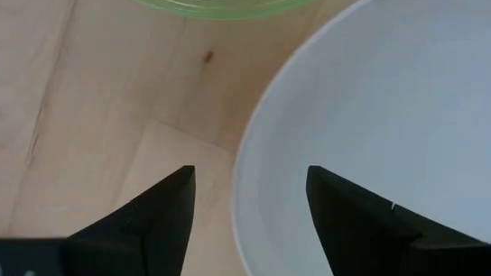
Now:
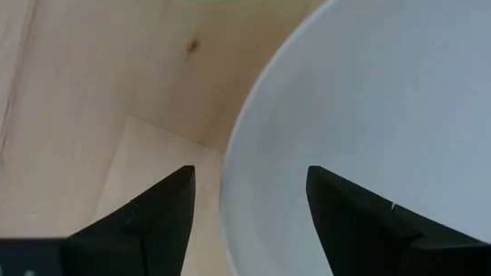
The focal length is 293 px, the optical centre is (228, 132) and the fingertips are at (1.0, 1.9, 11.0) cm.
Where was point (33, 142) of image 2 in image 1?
[62, 142]
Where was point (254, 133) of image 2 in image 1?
[263, 135]
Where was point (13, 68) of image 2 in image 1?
[46, 75]
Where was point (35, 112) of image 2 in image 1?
[65, 115]
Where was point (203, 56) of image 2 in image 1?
[217, 66]
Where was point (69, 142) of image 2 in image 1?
[93, 143]
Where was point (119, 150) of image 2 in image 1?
[139, 150]
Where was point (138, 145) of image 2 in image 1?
[157, 146]
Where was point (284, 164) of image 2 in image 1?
[289, 164]
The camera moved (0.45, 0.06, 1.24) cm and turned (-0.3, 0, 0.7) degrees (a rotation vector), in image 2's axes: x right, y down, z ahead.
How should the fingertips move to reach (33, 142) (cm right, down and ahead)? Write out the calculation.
Match in image 1: (62, 142)
Lens distortion: small
With the camera's turn undone = (62, 142) rotated by (0.3, 0, -0.7) degrees = (62, 142)
Parallax in x = 62 − 33 = 29 px
Pixels from centre = 62 − 228 = -166 px
Depth = (focal length × move right − pixels from centre × move ahead) / parallax = (293 × 0.45 − (-166) × 1.24) / 29 = (131.85 − (-205.84)) / 29 = 337.69 / 29 = 11.6 cm
Right of the camera = (x − centre x) × depth / focal length = (33 − 228) × 11.6 / 293 = -7.7 cm
Down from the camera = (y − centre y) × depth / focal length = (142 − 132) × 11.6 / 293 = 0.4 cm
From the fingertips = (right, down, depth) − fingertips = (-7.7, 0.4, 11.6) − (1.0, 1.9, 11.0) = (-8.7, -1.5, 0.6) cm
Between the fingers? no
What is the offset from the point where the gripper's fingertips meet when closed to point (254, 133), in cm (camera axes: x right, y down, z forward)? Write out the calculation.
Match in image 1: (263, 135)
Lens distortion: small
With the camera's turn undone = (263, 135) rotated by (0.3, 0, -0.7) degrees = (263, 133)
Parallax in x = 263 − 254 = 9 px, too small to triangulate
Estimated depth ≈ 11.5 cm
Right of the camera = (x − centre x) × depth / focal length = (254 − 228) × 11.5 / 293 = 1.0 cm
Down from the camera = (y − centre y) × depth / focal length = (133 − 132) × 11.5 / 293 = 0.0 cm
From the fingertips = (right, down, depth) − fingertips = (1.0, 0.0, 11.5) − (1.0, 1.9, 11.0) = (0.0, -1.9, 0.5) cm
Between the fingers? maybe
